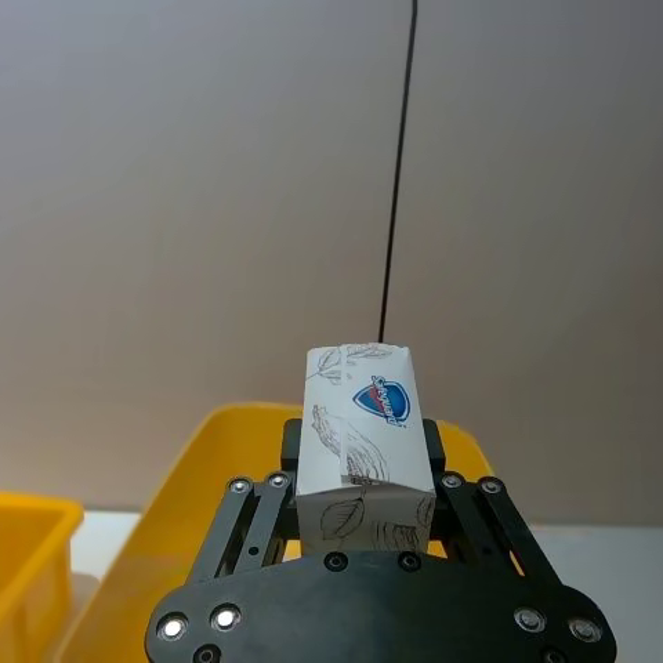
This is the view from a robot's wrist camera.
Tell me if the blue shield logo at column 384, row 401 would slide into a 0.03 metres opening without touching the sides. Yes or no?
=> yes
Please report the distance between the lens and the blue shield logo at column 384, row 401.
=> 0.154 metres
